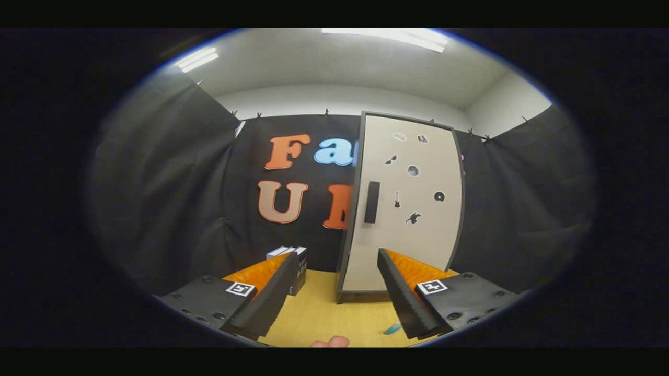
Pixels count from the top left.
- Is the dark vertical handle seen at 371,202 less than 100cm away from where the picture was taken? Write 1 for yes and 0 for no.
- 1
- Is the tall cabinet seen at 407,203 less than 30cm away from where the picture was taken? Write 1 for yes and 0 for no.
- 0
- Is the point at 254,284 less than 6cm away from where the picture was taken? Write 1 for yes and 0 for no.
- 0
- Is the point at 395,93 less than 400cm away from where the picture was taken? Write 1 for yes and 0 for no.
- 1
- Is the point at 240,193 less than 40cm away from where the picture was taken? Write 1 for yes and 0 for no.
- 0
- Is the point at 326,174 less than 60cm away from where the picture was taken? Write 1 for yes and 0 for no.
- 0
